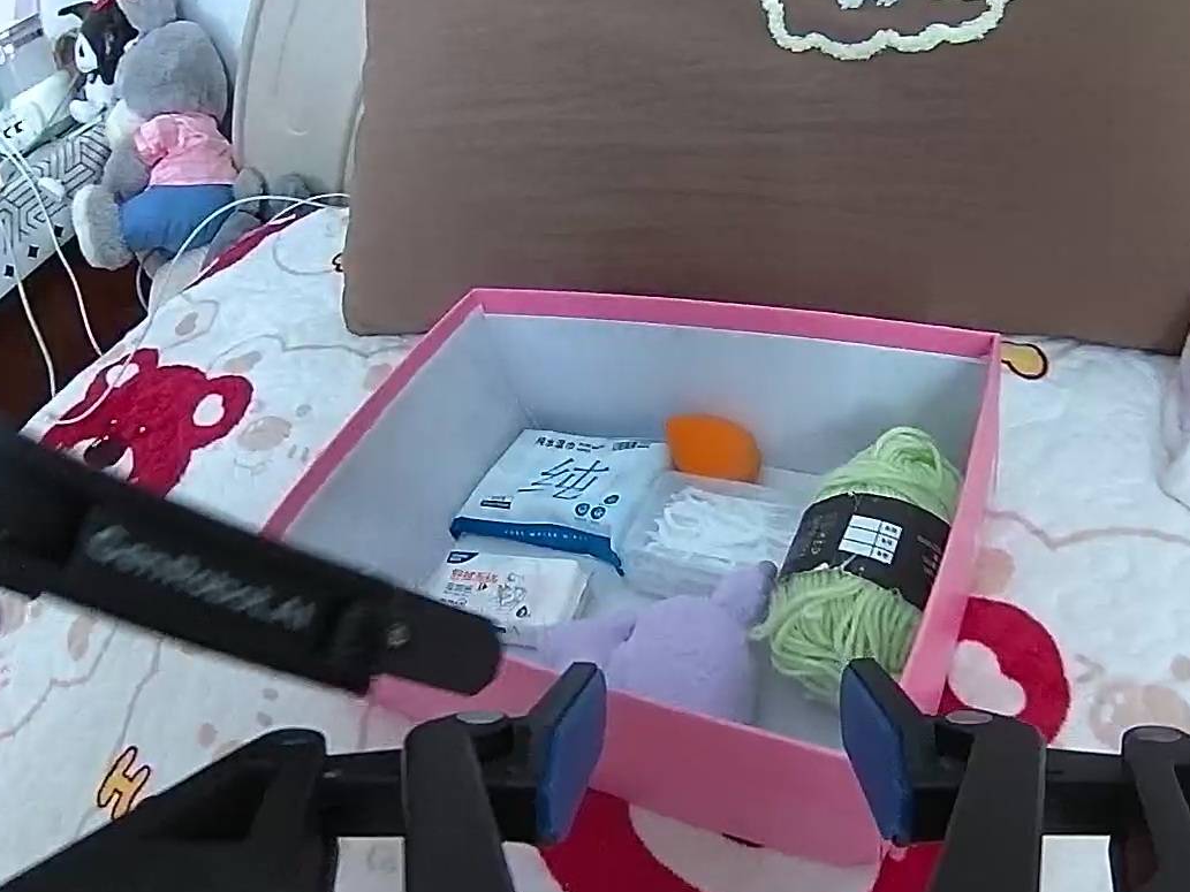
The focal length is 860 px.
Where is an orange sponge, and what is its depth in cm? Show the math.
Position in the image: (705, 444)
Opposite edges: (667, 440), (759, 453)
Size in pixels = sqrt((759 - 667)^2 + (453 - 440)^2) = 93 px
True size: about 4.8 cm
Distance = focal length * true size / size in pixels = 860 * 4.8 / 93 = 44.4 cm
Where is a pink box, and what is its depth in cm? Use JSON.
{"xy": [603, 366], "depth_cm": 45.8}
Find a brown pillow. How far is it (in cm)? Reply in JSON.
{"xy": [590, 106], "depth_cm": 49.3}
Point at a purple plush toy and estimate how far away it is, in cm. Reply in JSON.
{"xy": [680, 652], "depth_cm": 34.9}
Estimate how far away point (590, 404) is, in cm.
48.6
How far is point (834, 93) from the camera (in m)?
0.432
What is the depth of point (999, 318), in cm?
48.6
